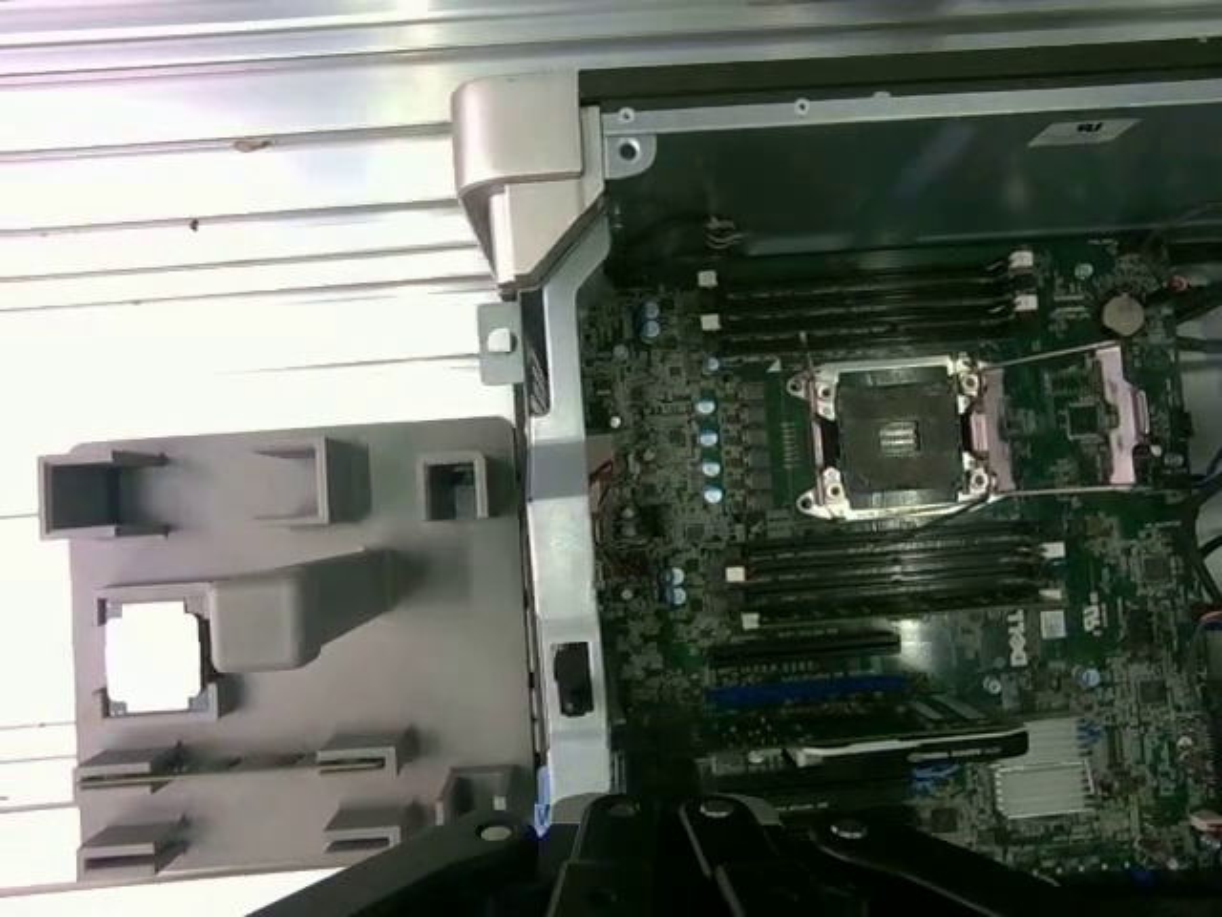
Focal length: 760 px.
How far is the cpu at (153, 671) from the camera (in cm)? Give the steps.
Physical size: about 5.1 cm
Edges: (149, 601), (156, 712)
Size in pixels = sqrt((156 - 149)^2 + (712 - 601)^2) = 111 px
Depth = focal length * physical size / size in pixels = 760 * 5.1 / 111 = 34.9 cm
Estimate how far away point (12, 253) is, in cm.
37.4
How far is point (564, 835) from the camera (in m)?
0.111
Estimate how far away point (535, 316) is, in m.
0.224
